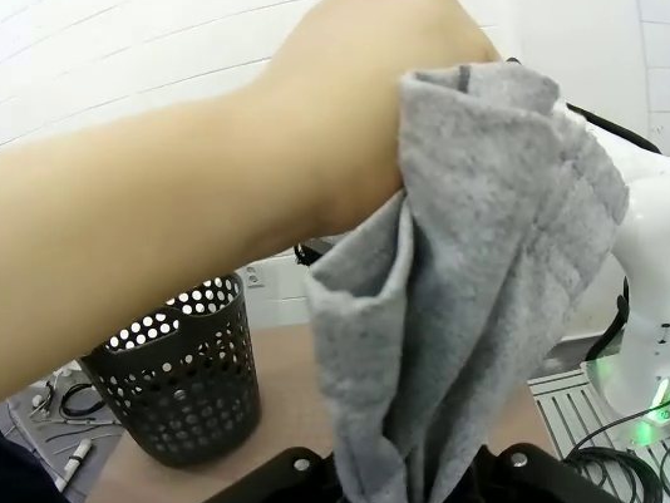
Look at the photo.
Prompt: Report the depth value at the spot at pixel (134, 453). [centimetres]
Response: 55.1 cm

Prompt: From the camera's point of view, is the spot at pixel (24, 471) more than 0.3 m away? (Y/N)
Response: Y

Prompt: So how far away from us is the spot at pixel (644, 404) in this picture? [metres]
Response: 0.560 m

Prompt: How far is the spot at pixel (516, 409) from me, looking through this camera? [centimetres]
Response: 52.9 cm

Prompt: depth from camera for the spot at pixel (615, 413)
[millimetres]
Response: 610 mm

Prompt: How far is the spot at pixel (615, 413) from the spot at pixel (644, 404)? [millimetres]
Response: 61 mm

